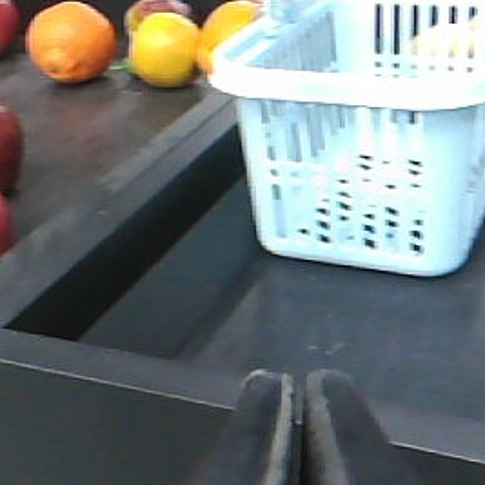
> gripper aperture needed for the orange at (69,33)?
9.8 centimetres
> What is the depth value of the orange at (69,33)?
101.4 centimetres
